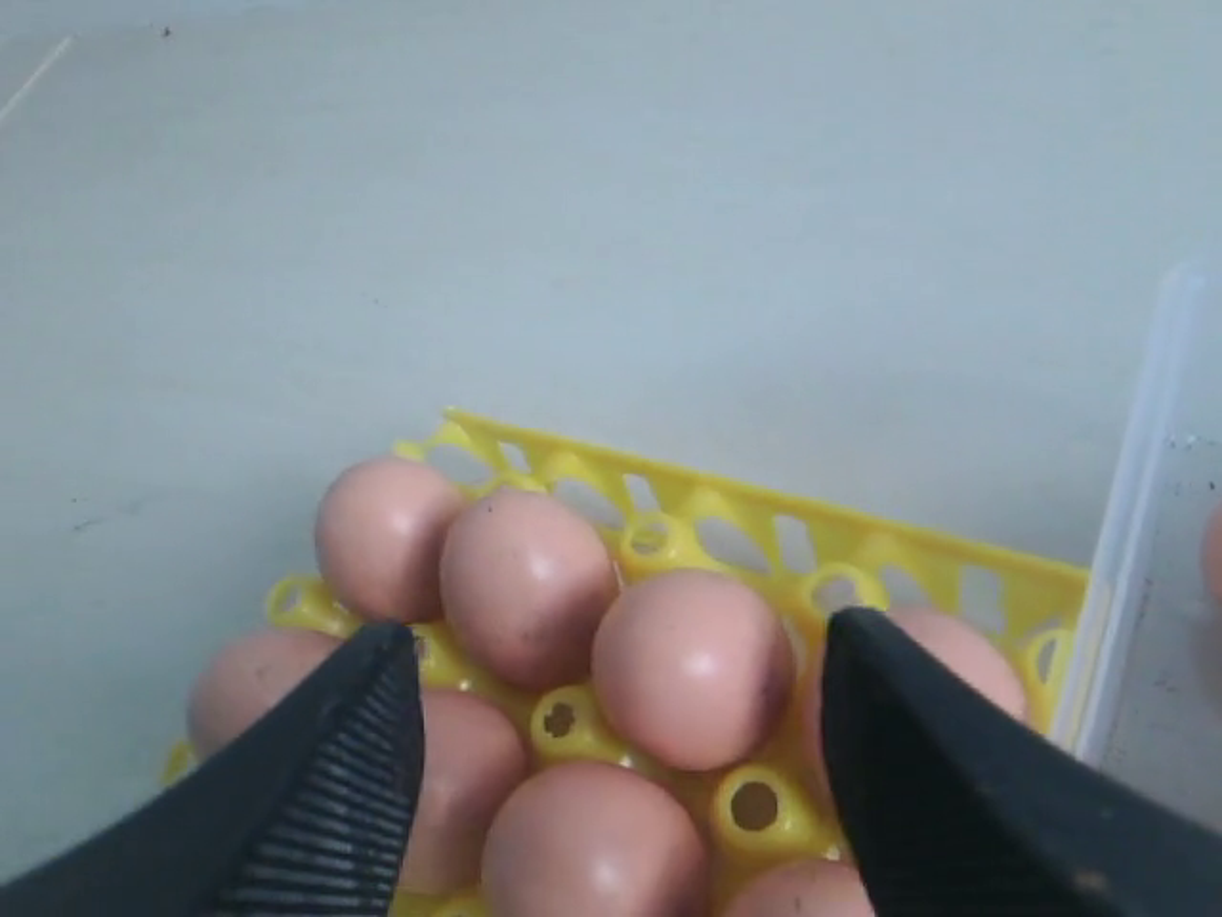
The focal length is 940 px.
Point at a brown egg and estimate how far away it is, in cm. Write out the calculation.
Pixel: (592, 841)
Edges: (487, 838), (699, 838)
Size in pixels = 699 - 487 = 212 px
Physical size ≈ 4.2 cm
Depth = focal length · physical size / size in pixels = 940 · 4.2 / 212 = 18.6 cm
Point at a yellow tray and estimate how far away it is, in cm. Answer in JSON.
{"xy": [837, 572], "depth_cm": 21.3}
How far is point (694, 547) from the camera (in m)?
0.233
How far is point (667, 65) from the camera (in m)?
0.422
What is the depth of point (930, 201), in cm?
32.4
